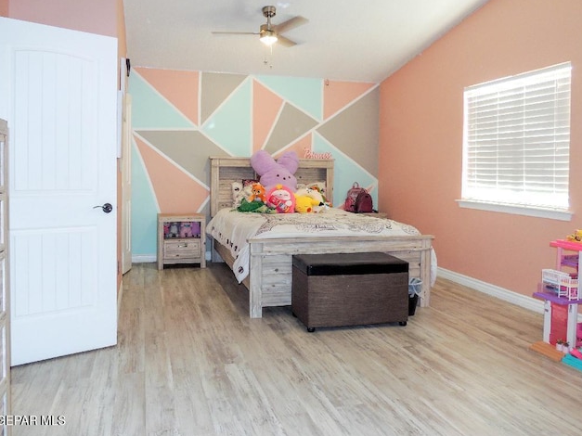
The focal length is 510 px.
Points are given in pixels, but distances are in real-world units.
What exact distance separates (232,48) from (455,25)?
91.9 inches

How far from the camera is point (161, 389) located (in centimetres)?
253

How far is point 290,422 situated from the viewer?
221 centimetres

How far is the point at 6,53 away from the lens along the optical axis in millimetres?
2672

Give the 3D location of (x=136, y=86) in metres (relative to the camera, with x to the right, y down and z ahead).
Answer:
(-1.79, -1.53, 5.91)

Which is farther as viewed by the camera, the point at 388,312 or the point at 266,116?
the point at 266,116

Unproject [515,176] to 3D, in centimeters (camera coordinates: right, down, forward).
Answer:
(196, -36, 446)

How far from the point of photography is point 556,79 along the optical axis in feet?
13.1

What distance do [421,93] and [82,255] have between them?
4.24m

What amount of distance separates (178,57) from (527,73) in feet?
11.8

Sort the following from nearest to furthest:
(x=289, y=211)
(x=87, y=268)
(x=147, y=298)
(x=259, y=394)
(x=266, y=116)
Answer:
(x=259, y=394) < (x=87, y=268) < (x=147, y=298) < (x=289, y=211) < (x=266, y=116)

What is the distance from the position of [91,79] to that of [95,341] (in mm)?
1549

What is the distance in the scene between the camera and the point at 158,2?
4.45m

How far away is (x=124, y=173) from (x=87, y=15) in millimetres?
2104

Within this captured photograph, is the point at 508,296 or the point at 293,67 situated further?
the point at 293,67

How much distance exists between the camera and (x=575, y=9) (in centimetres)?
377

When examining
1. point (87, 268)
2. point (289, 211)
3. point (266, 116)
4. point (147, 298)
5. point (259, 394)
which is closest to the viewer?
point (259, 394)

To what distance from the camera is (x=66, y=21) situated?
3219mm

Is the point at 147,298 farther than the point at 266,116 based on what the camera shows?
No

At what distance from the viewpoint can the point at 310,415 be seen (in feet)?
7.49

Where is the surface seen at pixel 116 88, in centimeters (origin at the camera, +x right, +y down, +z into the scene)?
(-105, -78, 305)

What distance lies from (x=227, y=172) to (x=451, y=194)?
265 cm

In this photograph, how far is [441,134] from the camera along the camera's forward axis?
5.43 m
